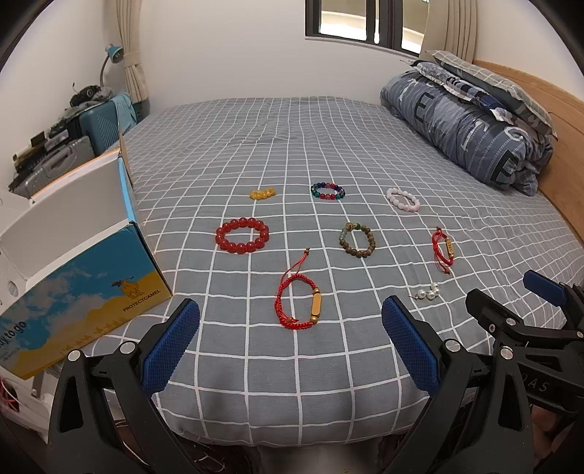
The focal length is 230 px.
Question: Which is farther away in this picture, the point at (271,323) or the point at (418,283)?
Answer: the point at (418,283)

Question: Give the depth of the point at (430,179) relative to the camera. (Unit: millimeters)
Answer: 502mm

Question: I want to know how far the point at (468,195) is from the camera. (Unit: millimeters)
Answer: 439mm

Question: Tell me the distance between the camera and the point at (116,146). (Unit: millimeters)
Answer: 735mm

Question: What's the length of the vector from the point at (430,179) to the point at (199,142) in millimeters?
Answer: 747mm

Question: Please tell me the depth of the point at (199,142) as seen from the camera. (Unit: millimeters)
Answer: 696mm

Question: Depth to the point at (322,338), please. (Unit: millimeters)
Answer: 205mm

